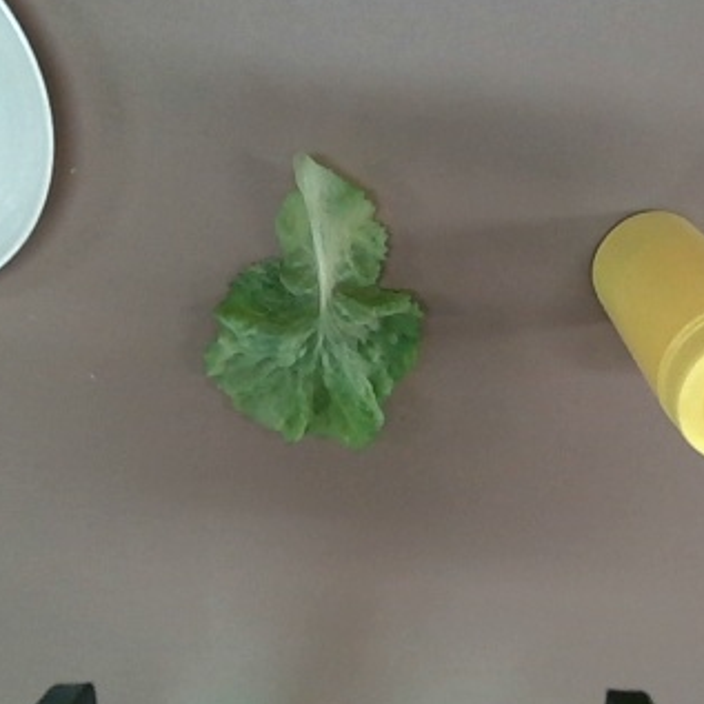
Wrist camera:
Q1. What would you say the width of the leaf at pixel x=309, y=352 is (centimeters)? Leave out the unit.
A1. 10.9

